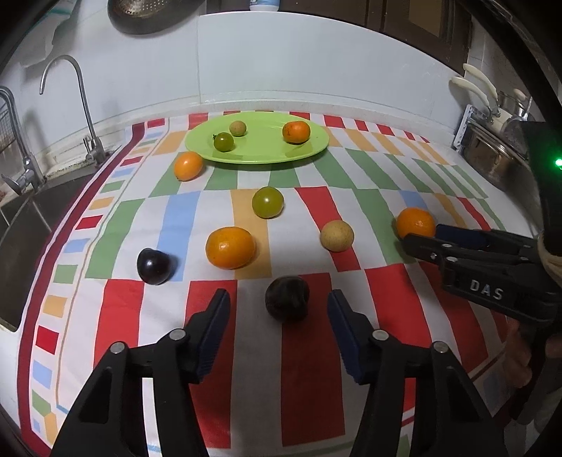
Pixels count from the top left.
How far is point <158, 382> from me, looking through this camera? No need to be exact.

5 centimetres

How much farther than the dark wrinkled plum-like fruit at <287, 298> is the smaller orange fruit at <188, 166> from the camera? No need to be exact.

10 centimetres

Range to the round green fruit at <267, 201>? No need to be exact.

18 centimetres

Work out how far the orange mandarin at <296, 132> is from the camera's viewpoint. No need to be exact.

28 centimetres

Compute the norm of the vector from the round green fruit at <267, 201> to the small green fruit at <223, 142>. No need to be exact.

14 centimetres

